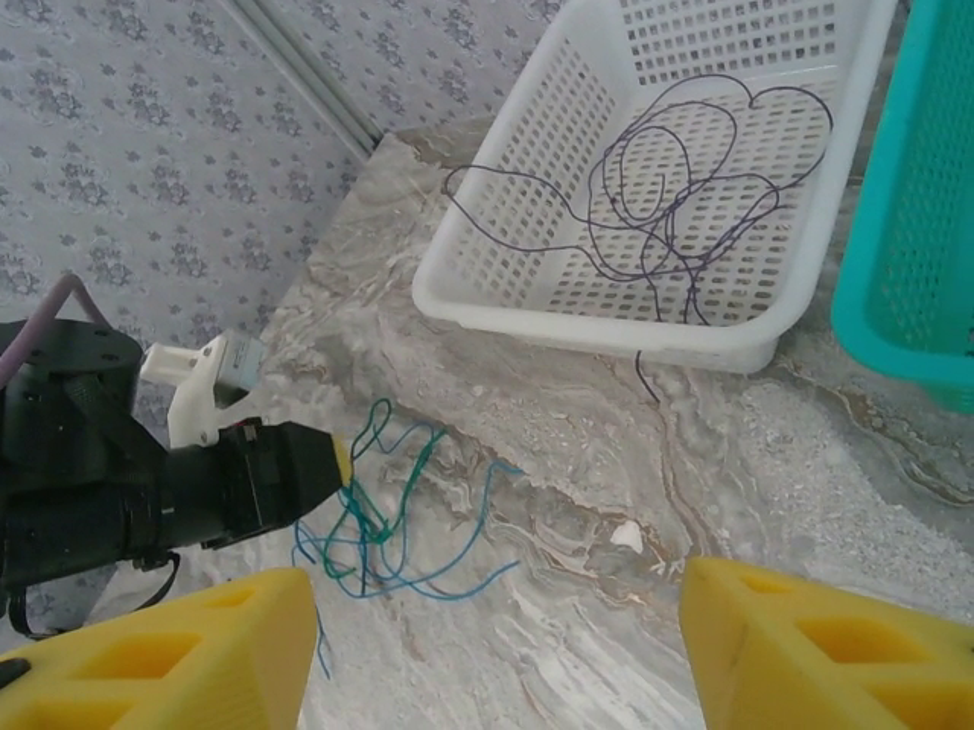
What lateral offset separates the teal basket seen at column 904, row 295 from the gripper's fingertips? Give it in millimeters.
right: 206
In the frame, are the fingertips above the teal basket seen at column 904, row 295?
no
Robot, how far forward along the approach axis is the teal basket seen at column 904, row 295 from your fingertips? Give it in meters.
0.209
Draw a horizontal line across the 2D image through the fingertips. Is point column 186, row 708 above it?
no
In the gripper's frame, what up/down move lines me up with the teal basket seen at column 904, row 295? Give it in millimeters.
down: 21
